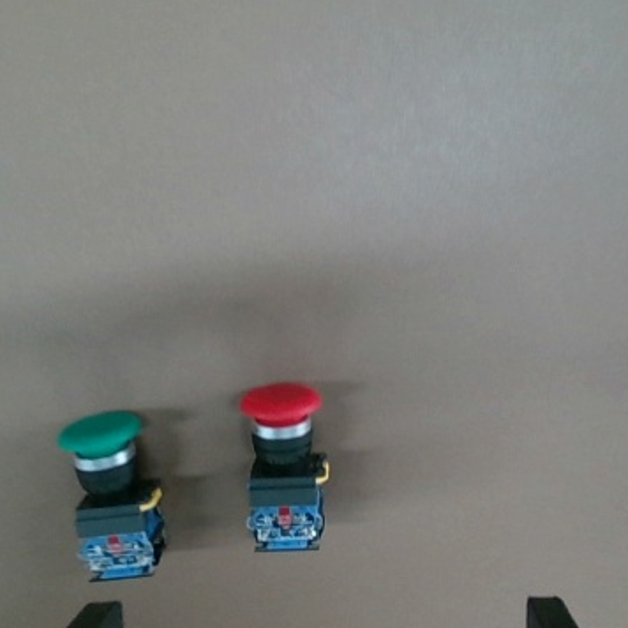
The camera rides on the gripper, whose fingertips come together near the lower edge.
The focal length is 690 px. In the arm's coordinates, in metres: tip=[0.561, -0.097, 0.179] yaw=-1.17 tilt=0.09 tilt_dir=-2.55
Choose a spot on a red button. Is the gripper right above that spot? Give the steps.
Red button: at (279, 404)
Where the gripper would land: (339, 403)
Gap right in the picture ≈ -0.028 m
Gap up in the picture ≈ 0.006 m
Picture right, in the arm's axes = (cos(yaw), sin(yaw)) = (cos(-1.17), sin(-1.17)) = (0.390, -0.921)
Picture up, in the arm's axes = (-sin(yaw), cos(yaw)) = (0.921, 0.390)
Move = gap right · picture right + gap up · picture up = -0.028 · (0.390, -0.921) + 0.006 · (0.921, 0.390) = (-0.005, 0.028) m
Target = tip + move = (0.561, -0.097) + (-0.005, 0.028) = (0.556, -0.069) m
Distance to move = √((-0.005)² + 0.028²) = 0.028 m
Lined up (within 0.02 m)? 0.028 ≥ 0.02, so no
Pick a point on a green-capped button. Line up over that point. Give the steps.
Green-capped button: at (94, 438)
Where the gripper would land: (339, 403)
Gap right in the picture ≈ -0.115 m
Gap up in the picture ≈ -0.008 m
Picture right, in the arm's axes = (cos(yaw), sin(yaw)) = (cos(-1.17), sin(-1.17)) = (0.390, -0.921)
Picture up, in the arm's axes = (-sin(yaw), cos(yaw)) = (0.921, 0.390)
Move = gap right · picture right + gap up · picture up = -0.115 · (0.390, -0.921) + (-0.008) · (0.921, 0.390) = (-0.052, 0.103) m
Target = tip + move = (0.561, -0.097) + (-0.052, 0.103) = (0.509, 0.006) m
Distance to move = √((-0.052)² + 0.103²) = 0.115 m
Already lined up (within 0.02 m)? 0.115 ≥ 0.02, so no
